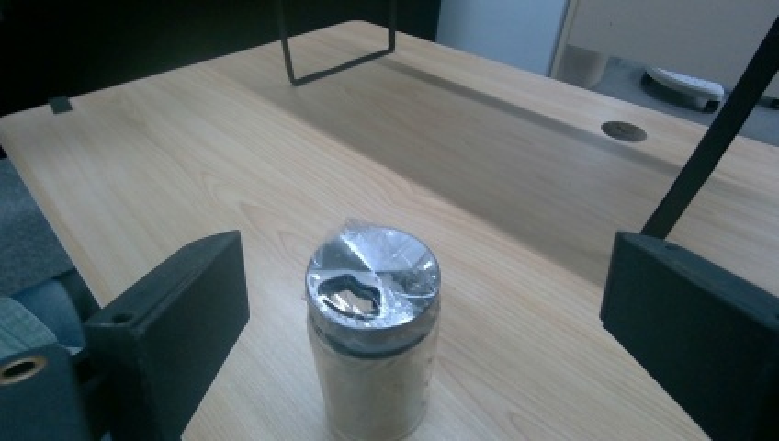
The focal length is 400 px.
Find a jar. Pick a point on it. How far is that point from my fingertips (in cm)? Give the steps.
Where the fingertips would meet: pixel (420, 244), depth ≈ 11.2 cm
Jar: pixel (373, 331), depth ≈ 16.3 cm
Forward = object depth - fingertip depth = 16.3 - 11.2 = 5.1 cm
Right of the fingertips ≈ -1.5 cm
Down from the fingertips ≈ 3.9 cm
Total distance = sqrt(forward^2 + right^2 + down^2) = sqrt(5.1^2 + (-1.5)^2 + 3.9^2) = 6.6 cm
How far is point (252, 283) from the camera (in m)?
0.310
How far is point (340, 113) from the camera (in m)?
0.516
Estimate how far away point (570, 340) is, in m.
0.282
